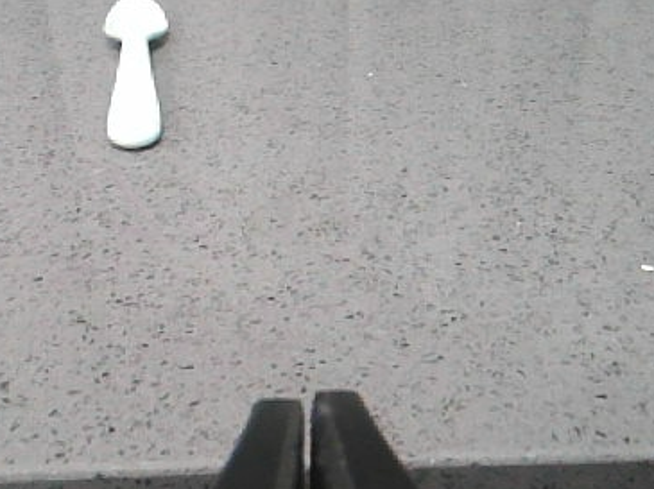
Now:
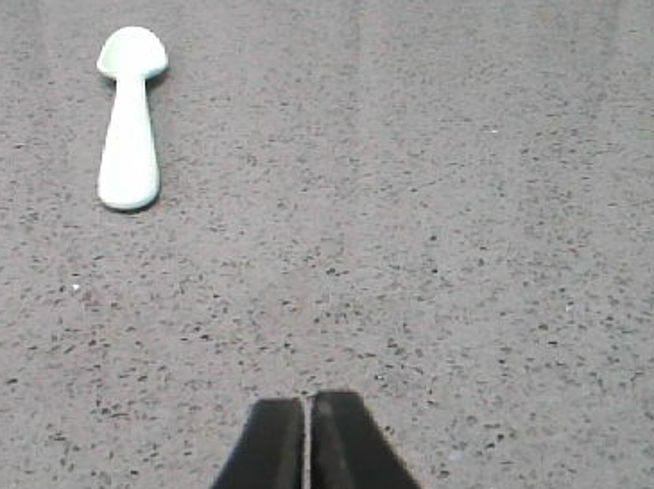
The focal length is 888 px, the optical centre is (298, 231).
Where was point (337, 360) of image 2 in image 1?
[317, 264]
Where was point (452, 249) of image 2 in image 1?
[420, 179]
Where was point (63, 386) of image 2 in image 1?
[82, 283]
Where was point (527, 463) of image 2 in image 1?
[474, 337]
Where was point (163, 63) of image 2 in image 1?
[164, 27]
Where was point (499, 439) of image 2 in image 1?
[452, 320]
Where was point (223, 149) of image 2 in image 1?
[218, 100]
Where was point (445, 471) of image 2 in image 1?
[405, 344]
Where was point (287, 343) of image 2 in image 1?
[274, 250]
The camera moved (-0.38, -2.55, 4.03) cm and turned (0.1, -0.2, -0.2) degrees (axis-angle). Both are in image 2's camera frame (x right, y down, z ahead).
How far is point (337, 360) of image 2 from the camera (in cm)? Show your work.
Same point in image 1: (317, 264)
Lens distortion: small
Without the rotation = (317, 264) rotated by (-0.1, 0.2, 0.2) degrees = (320, 266)
Disparity in y = 266 - 360 = -94 px
Pixels from centre = 266 - 231 = 35 px
Depth = (focal length × move down - pixels from centre × move ahead) / disparity = (888 × (-2.55) - 35 × 4.03) / (-94) = (-2264.4 - 141.05) / (-94) = -2405.45 / (-94) = 25.6 cm
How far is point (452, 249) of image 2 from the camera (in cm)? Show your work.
Same point in image 1: (420, 179)
Lens distortion: small
Without the rotation = (420, 179) rotated by (-0.1, 0.2, 0.2) degrees = (423, 181)
Disparity in y = 181 - 249 = -68 px
Pixels from centre = 181 - 231 = -50 px
Depth = (focal length × move down - pixels from centre × move ahead) / disparity = (888 × (-2.55) - (-50) × 4.03) / (-68) = (-2264.4 - (-201.5)) / (-68) = -2062.9 / (-68) = 30.3 cm
